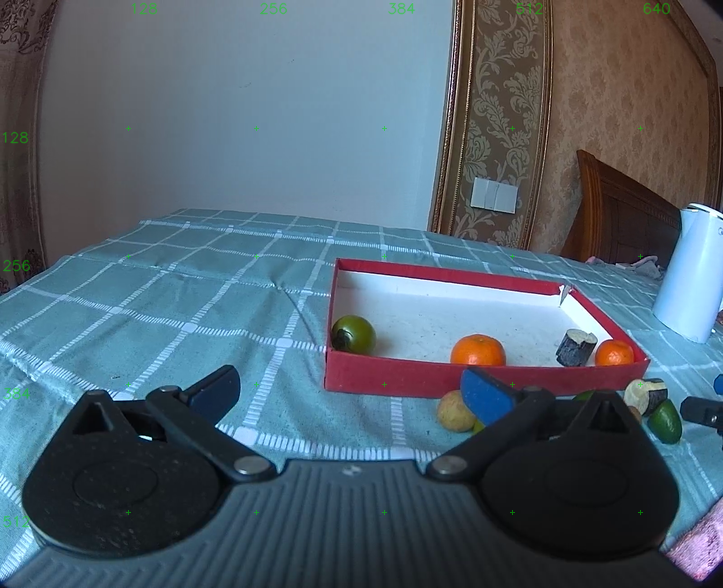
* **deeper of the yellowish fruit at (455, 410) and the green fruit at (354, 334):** The green fruit
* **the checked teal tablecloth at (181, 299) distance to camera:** 31.5 cm
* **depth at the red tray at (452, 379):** 21.2 cm
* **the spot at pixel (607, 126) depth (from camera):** 101.0 cm
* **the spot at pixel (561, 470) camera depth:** 5.1 cm
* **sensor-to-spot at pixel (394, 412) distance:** 21.3 cm
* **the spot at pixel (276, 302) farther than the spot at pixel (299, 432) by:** 15.3 cm
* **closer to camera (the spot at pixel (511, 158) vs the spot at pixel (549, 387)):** The spot at pixel (549, 387)
